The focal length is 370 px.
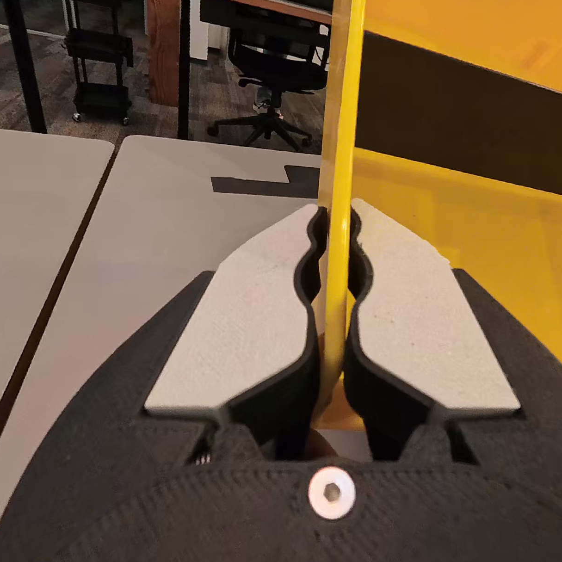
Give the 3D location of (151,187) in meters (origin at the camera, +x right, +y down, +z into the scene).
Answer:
(-0.176, -0.140, 0.556)

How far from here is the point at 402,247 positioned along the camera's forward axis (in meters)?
0.096

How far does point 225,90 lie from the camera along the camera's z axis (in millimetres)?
3145

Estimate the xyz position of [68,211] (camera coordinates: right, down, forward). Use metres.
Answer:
(-0.252, -0.093, 0.498)

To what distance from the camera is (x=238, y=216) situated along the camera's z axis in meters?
0.534

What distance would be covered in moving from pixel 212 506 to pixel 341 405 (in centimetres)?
7.8

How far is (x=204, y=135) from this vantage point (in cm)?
236.2

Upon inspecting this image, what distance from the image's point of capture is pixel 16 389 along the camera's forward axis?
331 millimetres

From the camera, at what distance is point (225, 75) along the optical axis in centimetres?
350.1

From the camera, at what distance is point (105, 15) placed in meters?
4.405

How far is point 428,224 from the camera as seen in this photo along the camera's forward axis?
0.196 m

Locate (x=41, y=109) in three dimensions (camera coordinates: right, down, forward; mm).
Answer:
(-936, -710, 1592)

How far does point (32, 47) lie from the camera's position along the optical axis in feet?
10.094

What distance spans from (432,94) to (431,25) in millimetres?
132

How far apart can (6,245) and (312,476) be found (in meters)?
0.485
